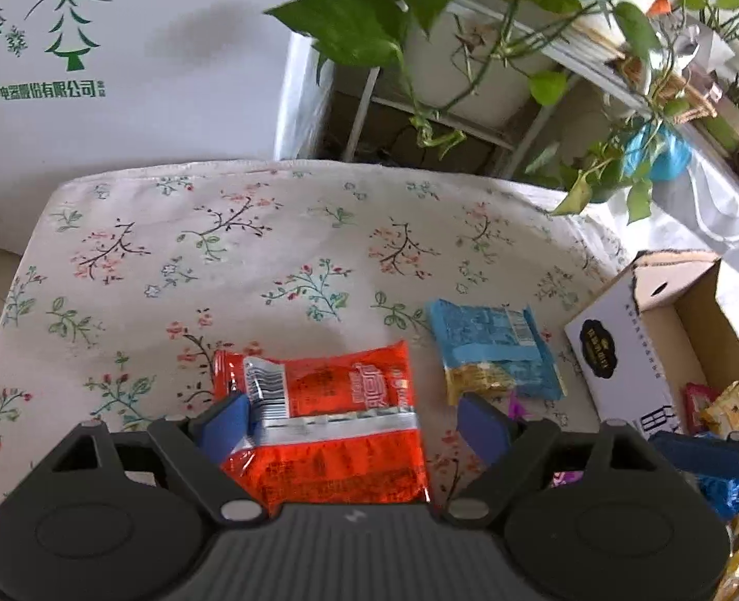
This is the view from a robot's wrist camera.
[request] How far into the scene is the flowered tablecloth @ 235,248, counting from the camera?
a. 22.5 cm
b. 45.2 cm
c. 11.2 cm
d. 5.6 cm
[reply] a
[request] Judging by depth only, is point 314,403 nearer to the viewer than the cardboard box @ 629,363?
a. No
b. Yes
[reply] b
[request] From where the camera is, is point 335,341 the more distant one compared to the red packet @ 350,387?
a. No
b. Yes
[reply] b
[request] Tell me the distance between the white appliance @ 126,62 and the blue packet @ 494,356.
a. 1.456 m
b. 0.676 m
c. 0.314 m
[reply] c
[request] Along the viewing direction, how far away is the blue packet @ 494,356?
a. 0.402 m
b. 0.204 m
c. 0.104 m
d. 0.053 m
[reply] b
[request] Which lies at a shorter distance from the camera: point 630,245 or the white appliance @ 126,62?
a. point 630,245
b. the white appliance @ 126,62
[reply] b
